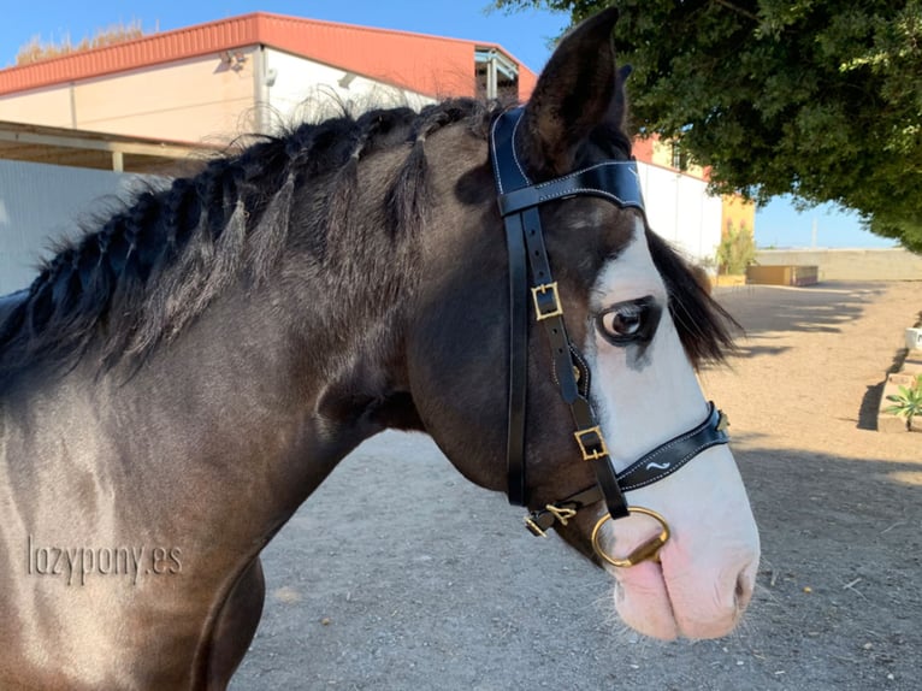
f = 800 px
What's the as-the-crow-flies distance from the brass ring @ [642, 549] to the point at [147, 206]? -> The distance is about 693 mm.
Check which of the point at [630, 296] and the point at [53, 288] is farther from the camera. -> The farther one is the point at [53, 288].
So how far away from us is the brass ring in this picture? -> 841 mm from the camera.
